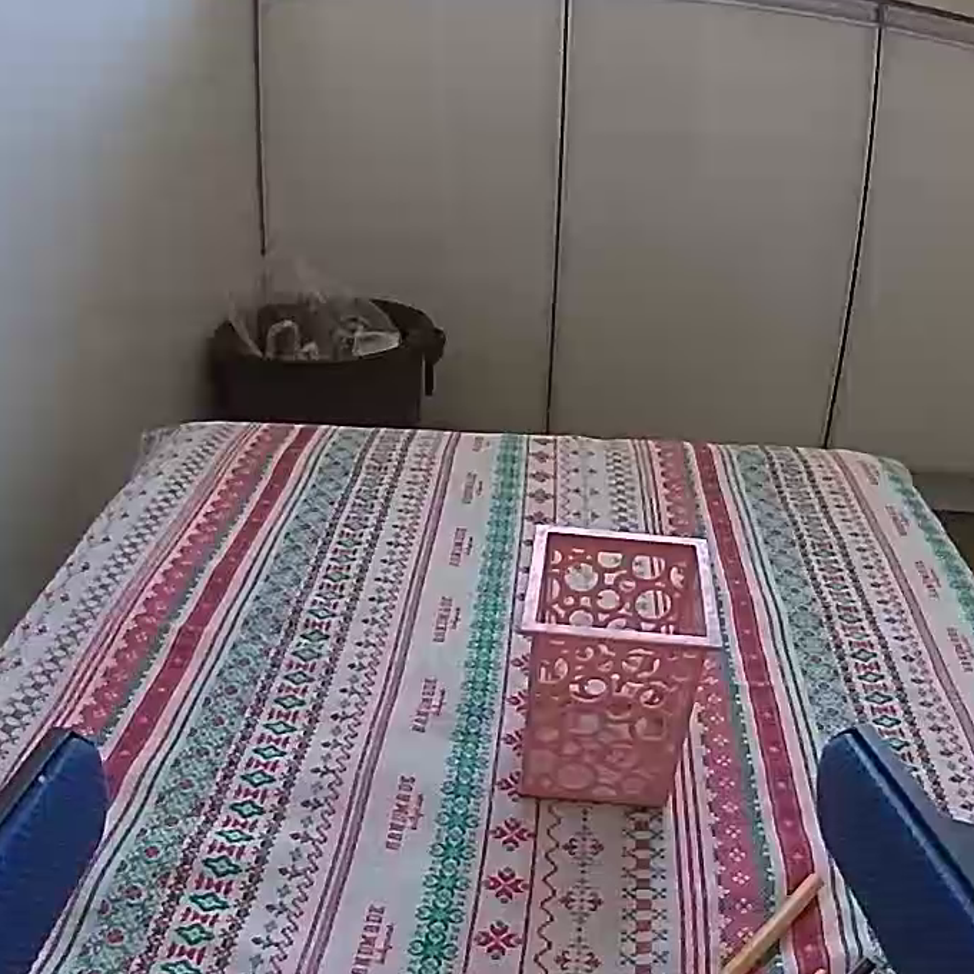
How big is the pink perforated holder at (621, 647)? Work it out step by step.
Actual size ≈ 11.9 cm
Edges: (606, 801), (629, 533)
Size in pixels = √((629 - 606)² + (801 - 533)²) = 269 px
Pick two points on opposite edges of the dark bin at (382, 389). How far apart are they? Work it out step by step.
Actual size ≈ 26.5 cm
Edges: (209, 363), (435, 363)
Size in pixels = 435 - 209 = 226 px
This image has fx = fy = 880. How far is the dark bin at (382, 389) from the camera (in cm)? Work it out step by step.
Depth = focal length · actual size / size in pixels = 880 · 26.5 / 226 = 103.2 cm
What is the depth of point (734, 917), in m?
0.317
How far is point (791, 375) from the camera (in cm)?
114.8
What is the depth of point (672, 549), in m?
0.383
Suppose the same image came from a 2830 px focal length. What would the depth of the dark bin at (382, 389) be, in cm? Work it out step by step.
Depth = focal length · actual size / size in pixels = 2830 · 26.5 / 226 = 331.8 cm
